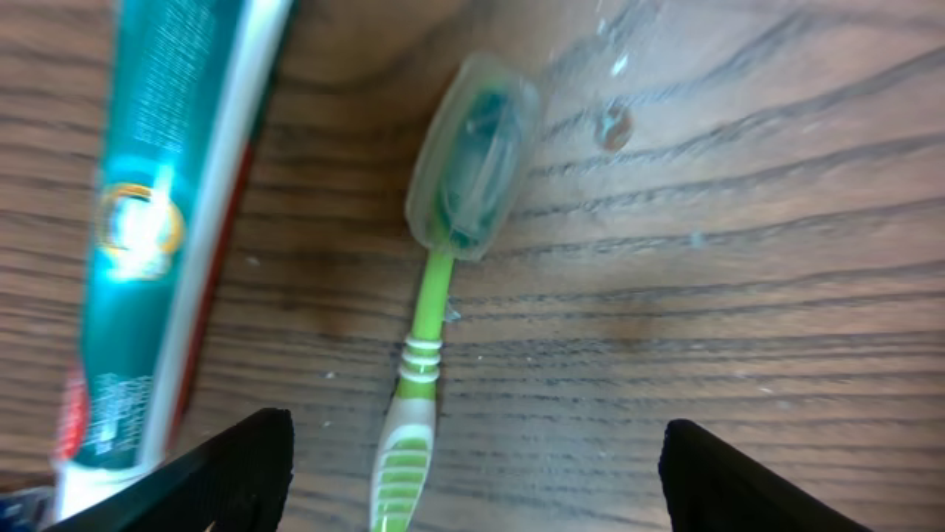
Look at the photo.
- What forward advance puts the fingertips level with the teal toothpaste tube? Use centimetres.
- About 3 cm
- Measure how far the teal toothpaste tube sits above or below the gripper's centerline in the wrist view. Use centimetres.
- Up: 7 cm
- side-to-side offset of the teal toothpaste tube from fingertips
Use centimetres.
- Left: 5 cm
